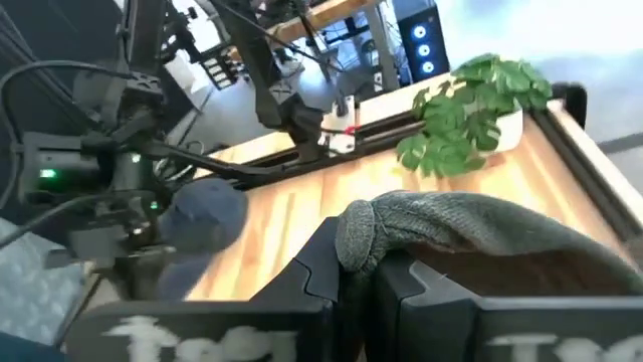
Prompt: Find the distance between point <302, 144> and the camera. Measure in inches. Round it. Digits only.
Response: 24

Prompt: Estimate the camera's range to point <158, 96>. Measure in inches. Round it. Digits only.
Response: 16

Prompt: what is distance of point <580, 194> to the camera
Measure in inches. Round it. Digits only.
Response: 15

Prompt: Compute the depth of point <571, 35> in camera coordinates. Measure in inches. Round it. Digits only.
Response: 71

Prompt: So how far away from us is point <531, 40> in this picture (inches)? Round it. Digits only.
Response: 77

